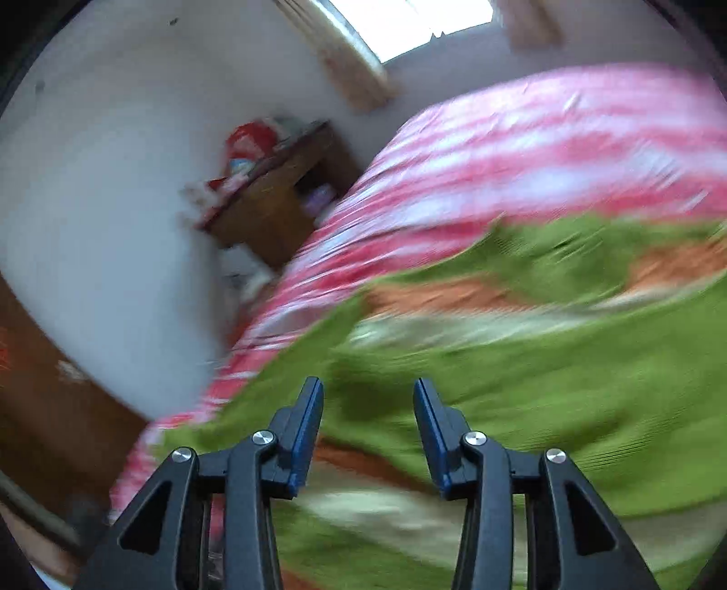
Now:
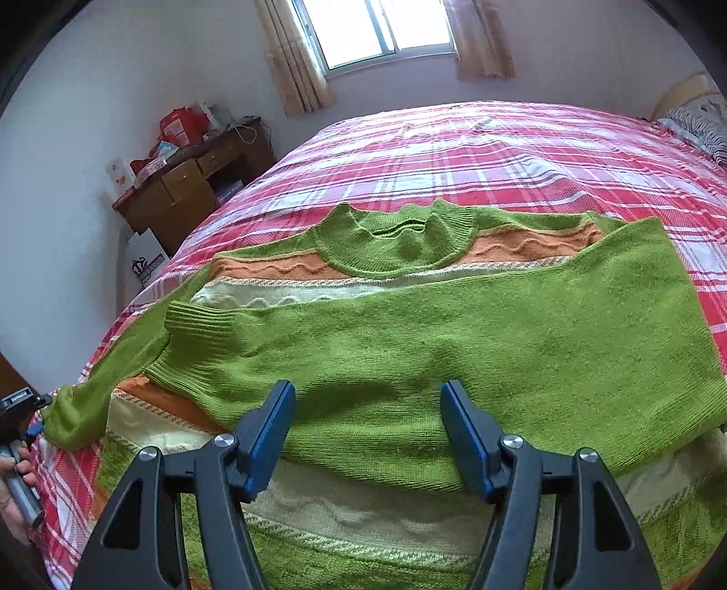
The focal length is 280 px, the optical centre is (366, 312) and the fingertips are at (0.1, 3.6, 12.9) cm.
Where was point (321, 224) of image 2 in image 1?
[482, 242]
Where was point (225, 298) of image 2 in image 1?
[400, 338]
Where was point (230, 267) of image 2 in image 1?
[392, 298]
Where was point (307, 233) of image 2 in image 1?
[467, 253]
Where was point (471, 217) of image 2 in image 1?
[629, 231]
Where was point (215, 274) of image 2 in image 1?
[373, 307]
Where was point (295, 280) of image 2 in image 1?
[475, 311]
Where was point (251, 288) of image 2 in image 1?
[428, 324]
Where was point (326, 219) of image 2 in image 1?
[488, 236]
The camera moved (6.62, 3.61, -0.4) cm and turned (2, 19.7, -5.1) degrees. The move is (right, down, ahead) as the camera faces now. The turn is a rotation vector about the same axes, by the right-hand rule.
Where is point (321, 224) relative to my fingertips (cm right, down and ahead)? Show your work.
In image 1: (482, 242)
Lens distortion: too large to triangulate
Estimated depth ≈ 25.2 cm
Right of the camera ≈ -4.3 cm
Down from the camera ≈ -8.3 cm
From the fingertips = (right, down, depth) - fingertips = (-4.3, -8.3, 25.2) - (0.1, 3.6, 12.9) = (-4.4, -11.9, 12.3) cm
Between the fingers? no
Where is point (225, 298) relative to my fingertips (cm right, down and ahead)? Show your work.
In image 1: (400, 338)
Lens distortion: too large to triangulate
Estimated depth ≈ 20.3 cm
Right of the camera ≈ -11.3 cm
Down from the camera ≈ -1.1 cm
From the fingertips = (right, down, depth) - fingertips = (-11.3, -1.1, 20.3) - (0.1, 3.6, 12.9) = (-11.4, -4.7, 7.4) cm
Between the fingers? no
